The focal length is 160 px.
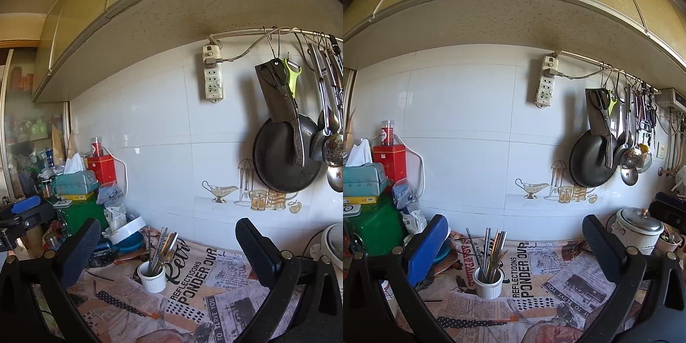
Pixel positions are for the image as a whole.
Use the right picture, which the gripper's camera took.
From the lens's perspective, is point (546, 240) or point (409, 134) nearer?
point (409, 134)

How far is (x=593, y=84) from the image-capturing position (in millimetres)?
532

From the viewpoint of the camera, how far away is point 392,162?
1.541ft

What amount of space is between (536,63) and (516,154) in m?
0.355

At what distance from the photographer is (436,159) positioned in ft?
1.856

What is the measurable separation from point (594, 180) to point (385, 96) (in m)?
0.939

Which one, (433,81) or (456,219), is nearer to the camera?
(433,81)

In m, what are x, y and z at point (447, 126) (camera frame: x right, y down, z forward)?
(-0.246, -0.165, 0.541)

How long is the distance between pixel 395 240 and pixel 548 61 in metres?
0.824

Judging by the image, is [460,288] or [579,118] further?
[579,118]

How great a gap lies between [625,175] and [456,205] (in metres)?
0.702

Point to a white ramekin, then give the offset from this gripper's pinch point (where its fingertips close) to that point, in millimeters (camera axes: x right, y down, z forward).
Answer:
[487, 287], offset (-75, 288, 233)

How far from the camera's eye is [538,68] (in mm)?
509

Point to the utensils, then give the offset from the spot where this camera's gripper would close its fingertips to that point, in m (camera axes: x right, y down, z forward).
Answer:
(494, 251), offset (-0.062, 0.217, 0.327)

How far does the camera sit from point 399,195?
43.2 centimetres

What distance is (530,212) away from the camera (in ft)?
2.097

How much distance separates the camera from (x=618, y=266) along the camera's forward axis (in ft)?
0.203

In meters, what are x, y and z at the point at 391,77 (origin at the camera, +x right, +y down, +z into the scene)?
(-0.538, -0.411, 0.465)

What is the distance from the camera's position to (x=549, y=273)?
52.3 centimetres
